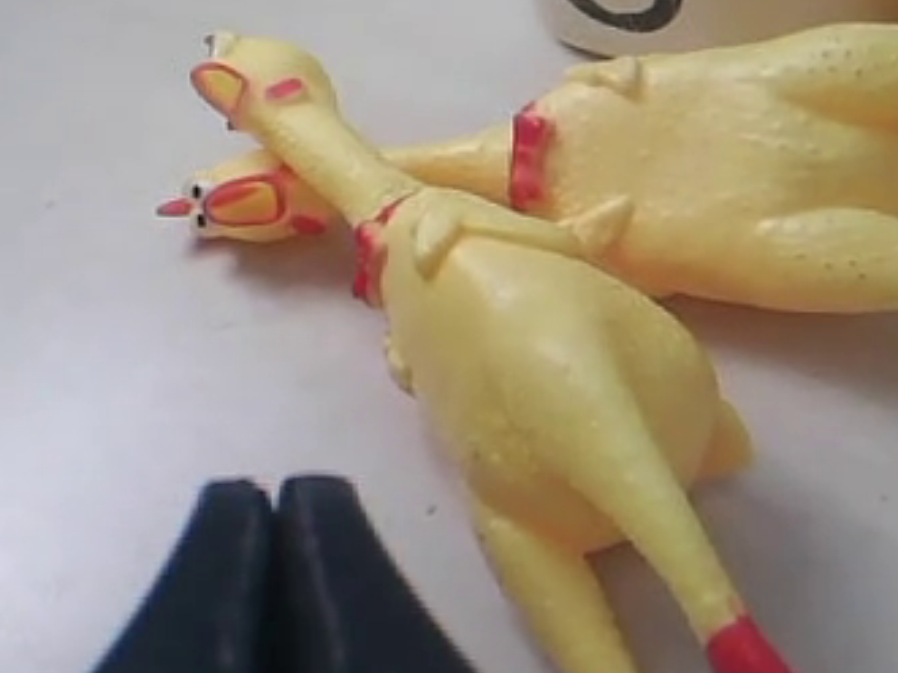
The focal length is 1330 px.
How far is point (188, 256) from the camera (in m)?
0.562
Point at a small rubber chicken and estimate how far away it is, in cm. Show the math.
Location: (752, 177)
Opposite edges: (766, 44), (766, 308)
Apparent size = 308 − 44 = 264 px
Physical size ≈ 8.5 cm
Depth = focal length × physical size ÷ apparent size = 1330 × 8.5 ÷ 264 = 42.8 cm
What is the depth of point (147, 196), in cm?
60.5
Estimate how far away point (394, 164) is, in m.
0.506
